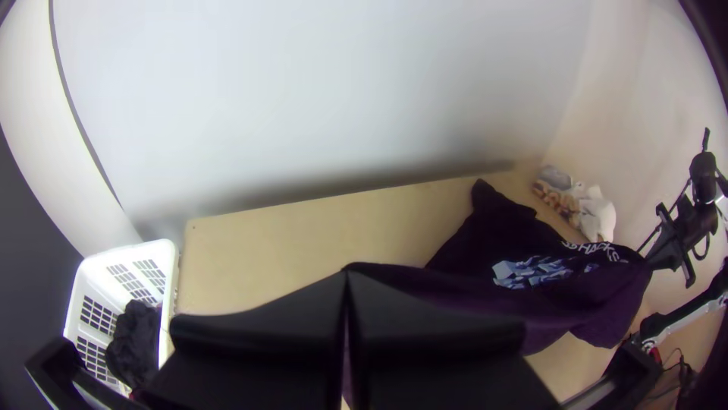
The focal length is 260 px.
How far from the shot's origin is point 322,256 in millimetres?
506

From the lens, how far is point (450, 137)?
82.0 cm

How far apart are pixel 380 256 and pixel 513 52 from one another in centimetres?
77.5

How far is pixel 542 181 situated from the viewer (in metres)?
0.631

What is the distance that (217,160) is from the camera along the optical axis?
27.12 inches

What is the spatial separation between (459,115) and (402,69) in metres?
0.272

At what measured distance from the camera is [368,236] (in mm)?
543

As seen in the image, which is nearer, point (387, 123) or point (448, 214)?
point (448, 214)

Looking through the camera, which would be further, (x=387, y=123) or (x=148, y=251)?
(x=387, y=123)

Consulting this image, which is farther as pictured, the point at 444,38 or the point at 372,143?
the point at 372,143

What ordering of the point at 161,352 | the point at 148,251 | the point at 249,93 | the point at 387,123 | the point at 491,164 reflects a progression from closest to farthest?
the point at 161,352, the point at 148,251, the point at 249,93, the point at 387,123, the point at 491,164

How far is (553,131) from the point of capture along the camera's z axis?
0.918 metres

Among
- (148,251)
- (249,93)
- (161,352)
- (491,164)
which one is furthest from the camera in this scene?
(491,164)

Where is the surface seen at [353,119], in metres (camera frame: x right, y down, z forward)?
(0.021, -0.253, 0.702)

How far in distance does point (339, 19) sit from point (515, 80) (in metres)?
0.637

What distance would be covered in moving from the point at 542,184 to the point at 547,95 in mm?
468

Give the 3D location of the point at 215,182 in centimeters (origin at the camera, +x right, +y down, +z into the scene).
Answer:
(-40.2, -8.5, 73.7)

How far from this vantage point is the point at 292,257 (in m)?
0.504

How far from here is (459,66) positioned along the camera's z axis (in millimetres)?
627

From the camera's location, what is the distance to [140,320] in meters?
0.534

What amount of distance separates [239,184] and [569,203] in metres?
1.018

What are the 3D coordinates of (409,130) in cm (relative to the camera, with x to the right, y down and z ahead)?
(19.7, -24.5, 76.9)

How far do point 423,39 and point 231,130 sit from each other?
0.566 metres
